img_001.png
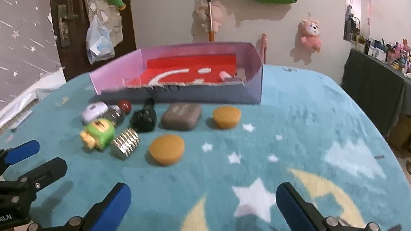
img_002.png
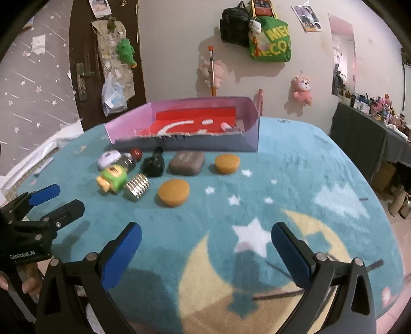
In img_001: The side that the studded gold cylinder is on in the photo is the left.
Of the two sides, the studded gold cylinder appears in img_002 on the left.
